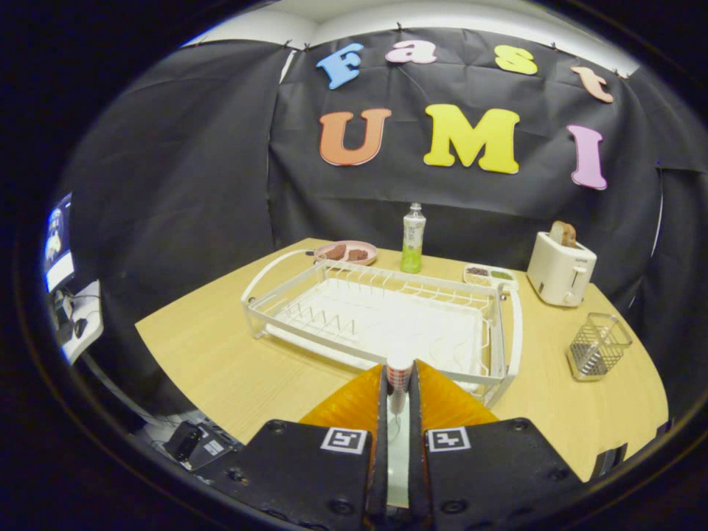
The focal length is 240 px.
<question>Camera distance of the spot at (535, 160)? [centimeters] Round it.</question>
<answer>58</answer>
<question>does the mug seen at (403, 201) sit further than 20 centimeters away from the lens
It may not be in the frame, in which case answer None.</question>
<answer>None</answer>
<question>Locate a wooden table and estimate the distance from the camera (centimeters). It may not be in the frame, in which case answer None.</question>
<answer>(231, 361), 31 centimeters</answer>
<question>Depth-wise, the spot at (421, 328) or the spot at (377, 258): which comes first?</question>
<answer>spot at (421, 328)</answer>
